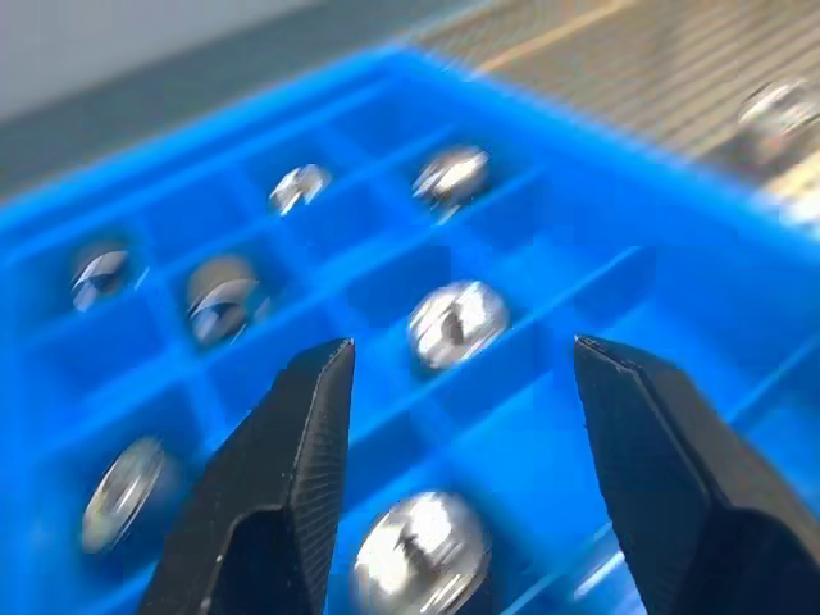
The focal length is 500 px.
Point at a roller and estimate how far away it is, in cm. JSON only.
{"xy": [424, 549], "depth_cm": 12.5}
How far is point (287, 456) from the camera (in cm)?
6.4
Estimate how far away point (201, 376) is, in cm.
16.8
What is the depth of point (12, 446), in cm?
13.7
